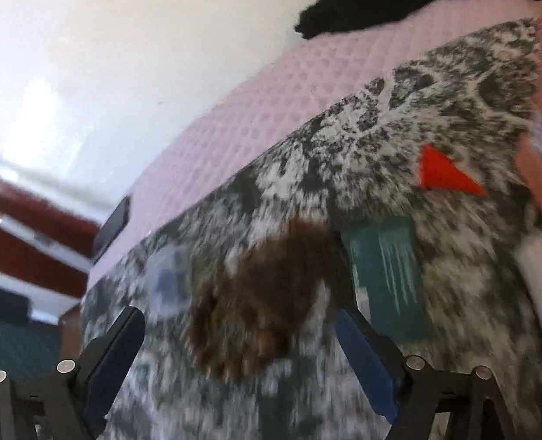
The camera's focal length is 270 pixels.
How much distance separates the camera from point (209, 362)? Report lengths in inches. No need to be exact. The depth at point (209, 362) is 9 inches.
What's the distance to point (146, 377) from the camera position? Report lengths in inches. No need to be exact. From the lens, point (146, 377) is about 10 inches away.
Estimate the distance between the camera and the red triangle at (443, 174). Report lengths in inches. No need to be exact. Along the camera's viewing axis, the red triangle at (443, 174) is 6 inches out.
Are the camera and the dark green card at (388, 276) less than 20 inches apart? yes
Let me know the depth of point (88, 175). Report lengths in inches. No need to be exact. Point (88, 175) sits 23 inches from the camera.
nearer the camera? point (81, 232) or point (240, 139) Out of point (81, 232) and point (240, 139), closest to the camera is point (240, 139).
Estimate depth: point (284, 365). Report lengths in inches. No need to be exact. Point (284, 365) sits 7 inches from the camera.
